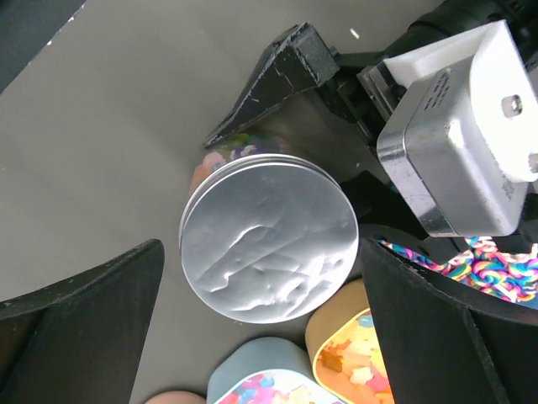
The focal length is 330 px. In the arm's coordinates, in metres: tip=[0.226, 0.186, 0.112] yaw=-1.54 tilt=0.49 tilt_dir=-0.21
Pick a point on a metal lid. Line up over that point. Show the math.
Metal lid: pixel (270, 229)
Spot straight below the gripper: (259, 244)
Offset right in the picture ≈ 0.005 m
Offset up in the picture ≈ 0.008 m
Picture right, in the arm's axes = (cos(yaw), sin(yaw)) = (cos(-1.54), sin(-1.54)) = (0.031, -1.000)
Picture up, in the arm's axes = (-sin(yaw), cos(yaw)) = (1.000, 0.031)
Move = offset right · picture right + offset up · picture up = 0.005 · (0.031, -1.000) + 0.008 · (1.000, 0.031) = (0.008, -0.005) m
Goal = tip + move = (0.226, 0.186) + (0.008, -0.005) = (0.234, 0.181) m
Distance to move = √(0.008² + (-0.005)²) = 0.009 m
Already lined up (within 0.02 m)? 0.009 < 0.02, so yes
